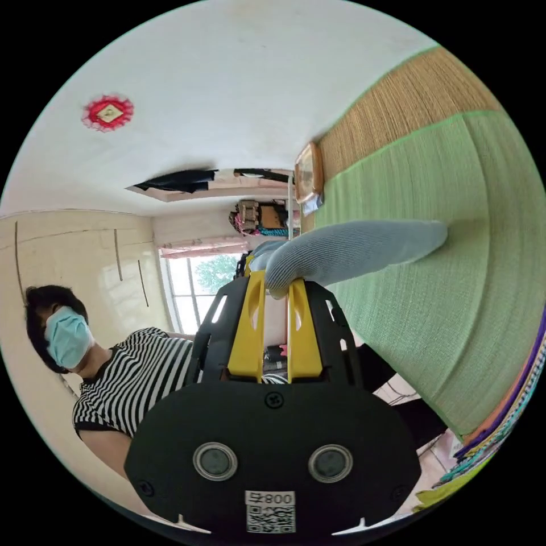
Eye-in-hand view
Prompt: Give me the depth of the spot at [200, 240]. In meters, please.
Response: Somewhere near 3.520 meters.

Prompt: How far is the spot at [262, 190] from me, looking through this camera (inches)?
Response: The depth is 96.1 inches.

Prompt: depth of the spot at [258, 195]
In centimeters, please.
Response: Maybe 248.0 centimeters.

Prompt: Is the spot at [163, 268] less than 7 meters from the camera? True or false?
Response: true

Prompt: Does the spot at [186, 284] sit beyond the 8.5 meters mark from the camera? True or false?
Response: false

